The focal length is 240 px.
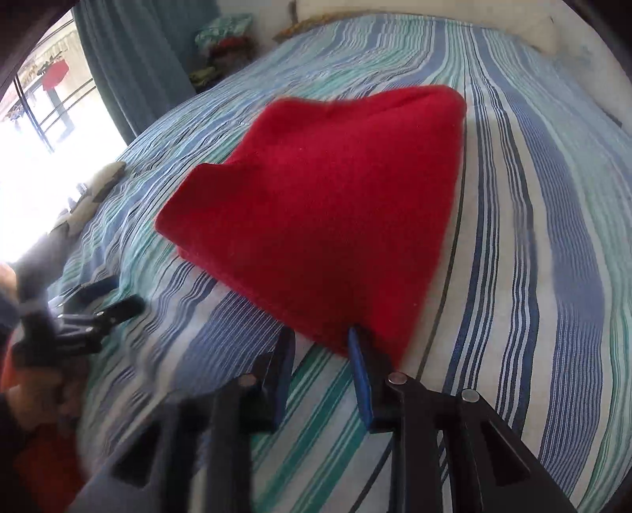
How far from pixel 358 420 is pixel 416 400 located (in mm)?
38

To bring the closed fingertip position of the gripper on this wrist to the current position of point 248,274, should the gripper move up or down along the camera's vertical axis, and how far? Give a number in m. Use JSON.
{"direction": "up", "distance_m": 0.035}

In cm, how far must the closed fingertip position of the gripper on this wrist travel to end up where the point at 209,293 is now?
7.7

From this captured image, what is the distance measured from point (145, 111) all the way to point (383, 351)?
1.932m

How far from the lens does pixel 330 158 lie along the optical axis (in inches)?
5.43

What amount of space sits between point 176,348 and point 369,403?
12.3 cm

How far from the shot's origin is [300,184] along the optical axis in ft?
0.435

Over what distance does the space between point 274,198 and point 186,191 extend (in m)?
0.065

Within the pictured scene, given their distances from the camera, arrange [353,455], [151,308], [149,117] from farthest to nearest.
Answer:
1. [149,117]
2. [151,308]
3. [353,455]

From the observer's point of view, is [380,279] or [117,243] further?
[117,243]

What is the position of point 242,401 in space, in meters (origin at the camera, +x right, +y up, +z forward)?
(-0.024, -0.040, 0.066)

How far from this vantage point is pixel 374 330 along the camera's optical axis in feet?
0.333

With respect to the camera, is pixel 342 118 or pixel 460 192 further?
pixel 342 118

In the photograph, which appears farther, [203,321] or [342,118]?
[342,118]

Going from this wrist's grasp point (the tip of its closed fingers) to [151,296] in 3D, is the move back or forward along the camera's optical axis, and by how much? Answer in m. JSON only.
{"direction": "forward", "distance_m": 0.032}

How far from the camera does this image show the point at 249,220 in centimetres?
12.6

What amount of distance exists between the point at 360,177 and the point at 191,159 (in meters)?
0.280

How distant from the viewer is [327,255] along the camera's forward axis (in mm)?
112

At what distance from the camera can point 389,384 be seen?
2.85 inches

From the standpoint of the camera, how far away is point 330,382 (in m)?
0.102

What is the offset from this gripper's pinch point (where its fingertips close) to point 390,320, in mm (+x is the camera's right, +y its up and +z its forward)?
(30, 16, -28)

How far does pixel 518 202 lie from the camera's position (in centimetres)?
12.5

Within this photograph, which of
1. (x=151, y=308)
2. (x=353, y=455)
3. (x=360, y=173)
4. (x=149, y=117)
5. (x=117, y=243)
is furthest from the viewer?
(x=149, y=117)

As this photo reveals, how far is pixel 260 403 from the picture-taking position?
0.225ft

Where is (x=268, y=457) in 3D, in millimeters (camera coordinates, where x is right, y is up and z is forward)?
(-23, -85, 87)

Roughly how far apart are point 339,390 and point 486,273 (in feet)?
0.307

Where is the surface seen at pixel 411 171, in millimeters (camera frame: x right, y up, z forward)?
(52, 56, 121)
